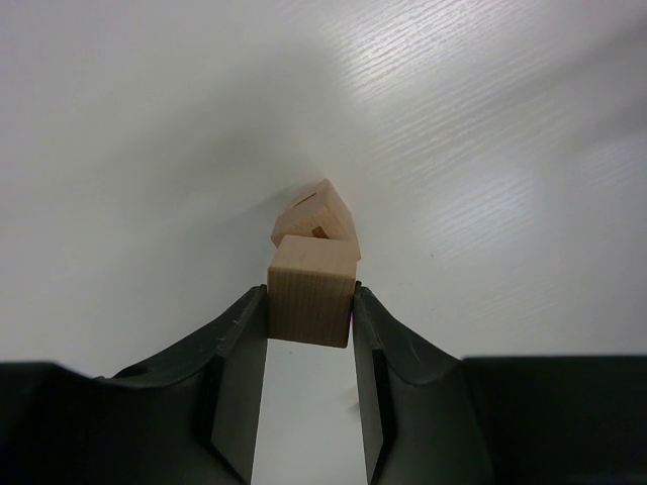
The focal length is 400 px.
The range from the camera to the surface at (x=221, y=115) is twenty-three centimetres.
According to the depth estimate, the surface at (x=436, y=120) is twenty-four centimetres from the camera.
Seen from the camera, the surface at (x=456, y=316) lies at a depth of twenty-nine centimetres.
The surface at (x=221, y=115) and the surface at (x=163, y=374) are twenty centimetres apart.
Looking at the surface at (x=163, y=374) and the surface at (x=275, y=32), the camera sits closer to the surface at (x=163, y=374).
